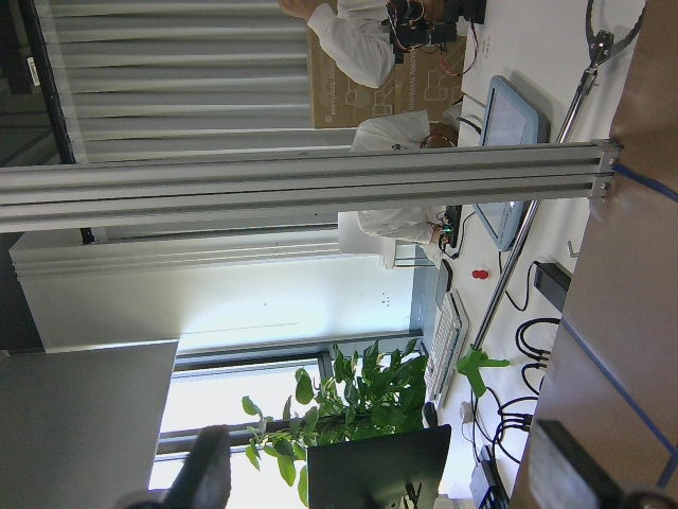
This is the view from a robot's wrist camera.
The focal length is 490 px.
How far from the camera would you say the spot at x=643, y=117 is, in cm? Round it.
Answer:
53
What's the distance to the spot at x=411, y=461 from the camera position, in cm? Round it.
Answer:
110
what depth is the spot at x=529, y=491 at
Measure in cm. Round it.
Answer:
85
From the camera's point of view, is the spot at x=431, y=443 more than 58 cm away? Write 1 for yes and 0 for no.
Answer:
1
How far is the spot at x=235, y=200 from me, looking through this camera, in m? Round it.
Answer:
0.53
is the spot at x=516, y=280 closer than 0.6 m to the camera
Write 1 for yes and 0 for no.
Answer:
0
